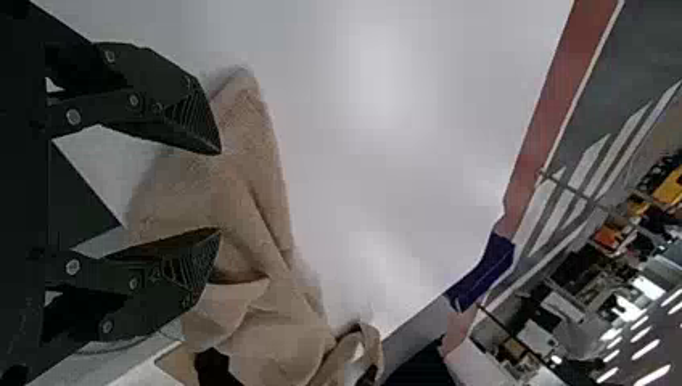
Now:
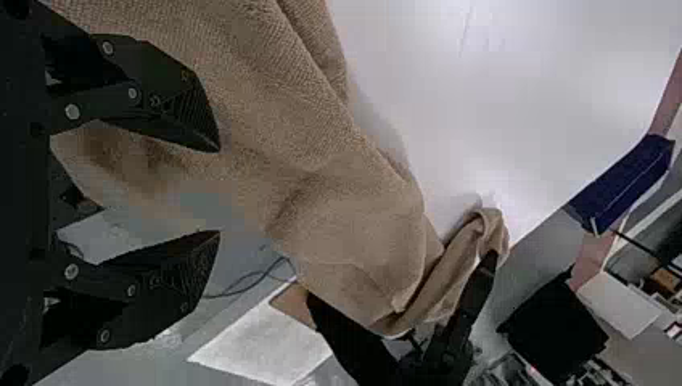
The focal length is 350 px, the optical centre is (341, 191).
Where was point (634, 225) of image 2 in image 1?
[492, 301]
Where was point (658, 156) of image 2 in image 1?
[506, 253]
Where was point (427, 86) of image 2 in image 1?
[338, 249]
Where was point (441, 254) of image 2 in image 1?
[332, 347]
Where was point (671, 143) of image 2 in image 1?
[513, 246]
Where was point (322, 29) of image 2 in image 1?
[284, 233]
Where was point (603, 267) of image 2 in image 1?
[468, 335]
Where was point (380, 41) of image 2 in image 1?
[314, 231]
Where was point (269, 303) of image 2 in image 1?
[154, 362]
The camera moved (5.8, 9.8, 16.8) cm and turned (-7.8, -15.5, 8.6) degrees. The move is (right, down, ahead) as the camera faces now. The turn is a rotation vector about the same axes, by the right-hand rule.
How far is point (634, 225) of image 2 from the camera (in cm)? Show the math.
In image 1: (492, 301)
Lens distortion: small
Corrected for the turn = (492, 301) rotated by (7.8, 15.5, -8.6) degrees = (630, 231)
Shift in y = 231 - 225 = 6 px, too small to triangulate
Estimated depth ≈ 489.9 cm
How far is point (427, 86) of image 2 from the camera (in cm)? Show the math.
In image 1: (338, 249)
Lens distortion: small
Corrected for the turn = (338, 249) rotated by (7.8, 15.5, -8.6) degrees = (439, 195)
Shift in y = 195 - 86 = 109 px
Pixels from centre = 195 - 191 = 4 px
Depth = (focal length * move down - pixels from centre * move ahead) / shift = (350 * 9.8 - 4 * 16.8) / 109 = (3430 - 67.2) / 109 = 3362.8 / 109 = 30.9 cm
